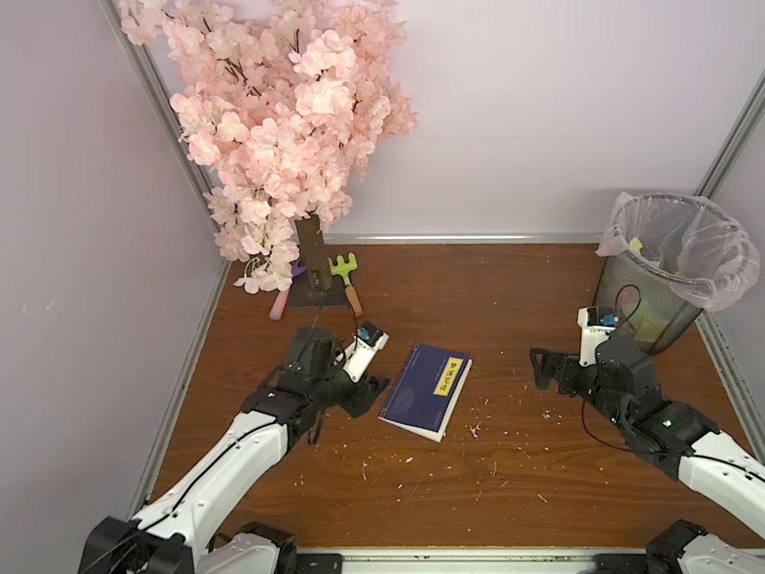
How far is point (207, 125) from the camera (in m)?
0.648
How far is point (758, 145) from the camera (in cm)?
98.3
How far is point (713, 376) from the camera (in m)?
0.981
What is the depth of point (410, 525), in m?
0.809
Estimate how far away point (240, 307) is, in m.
1.113
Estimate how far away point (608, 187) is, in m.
1.124
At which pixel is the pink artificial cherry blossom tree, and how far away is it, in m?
(294, 98), 0.631 m
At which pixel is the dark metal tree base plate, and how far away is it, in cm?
(307, 290), 113.1 cm
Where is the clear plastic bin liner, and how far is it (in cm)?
(699, 251), 93.6 cm
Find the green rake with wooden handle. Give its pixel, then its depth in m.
(342, 267), 1.160 m
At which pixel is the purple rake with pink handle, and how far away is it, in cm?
(277, 309), 107.5 cm
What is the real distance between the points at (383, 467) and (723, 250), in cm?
74.4
